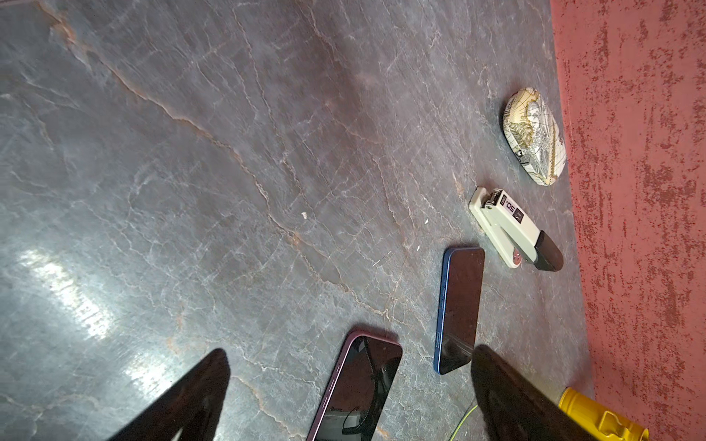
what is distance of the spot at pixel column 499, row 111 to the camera About 332 millimetres.
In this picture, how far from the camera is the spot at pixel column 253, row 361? Looks like 188 millimetres.
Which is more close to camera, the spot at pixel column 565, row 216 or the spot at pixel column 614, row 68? The spot at pixel column 614, row 68 sits closer.
